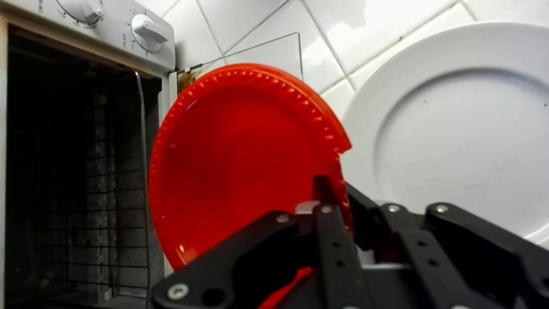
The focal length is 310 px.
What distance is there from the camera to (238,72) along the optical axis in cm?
17.1

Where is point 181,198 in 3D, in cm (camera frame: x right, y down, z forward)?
(-6.5, 2.8, 21.5)

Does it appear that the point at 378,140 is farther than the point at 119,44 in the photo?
No

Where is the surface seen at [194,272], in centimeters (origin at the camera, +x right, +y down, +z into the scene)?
(-2.4, 3.4, 9.2)

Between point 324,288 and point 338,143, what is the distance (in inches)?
3.18

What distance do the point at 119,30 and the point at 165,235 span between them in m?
0.23

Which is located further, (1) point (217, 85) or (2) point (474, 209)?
(2) point (474, 209)

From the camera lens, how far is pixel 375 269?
0.312 ft

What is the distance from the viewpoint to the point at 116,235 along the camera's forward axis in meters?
0.41

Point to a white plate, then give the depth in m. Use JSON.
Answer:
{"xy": [454, 137], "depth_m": 0.257}

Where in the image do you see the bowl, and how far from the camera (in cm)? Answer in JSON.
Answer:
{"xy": [240, 145], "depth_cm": 21.1}

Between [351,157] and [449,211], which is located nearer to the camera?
[449,211]

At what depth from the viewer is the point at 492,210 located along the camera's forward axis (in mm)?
244

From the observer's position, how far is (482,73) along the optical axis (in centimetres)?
24.8

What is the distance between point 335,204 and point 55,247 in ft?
1.57

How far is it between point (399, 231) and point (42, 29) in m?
0.31

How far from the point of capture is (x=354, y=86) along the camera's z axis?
307 mm

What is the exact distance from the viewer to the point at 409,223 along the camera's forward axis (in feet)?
0.38

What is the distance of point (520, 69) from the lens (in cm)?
23.5
